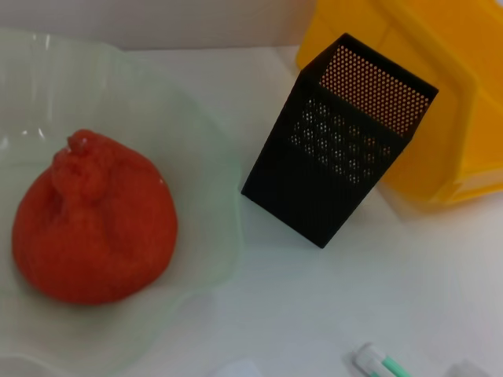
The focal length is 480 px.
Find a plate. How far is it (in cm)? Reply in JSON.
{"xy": [213, 197], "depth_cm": 29.6}
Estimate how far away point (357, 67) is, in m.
0.330
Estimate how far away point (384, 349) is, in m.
0.316
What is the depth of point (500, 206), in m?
0.468
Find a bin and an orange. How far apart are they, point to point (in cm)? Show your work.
Bin: pixel (464, 94), depth ≈ 31.9 cm
Orange: pixel (90, 228), depth ≈ 22.7 cm
Offset across the image ≈ 23.2 cm
Depth offset = 31.9 − 22.7 = 9.2 cm
Distance = √(offset across the image² + depth offset²) = √(23.2² + 9.2²) = 25.0 cm
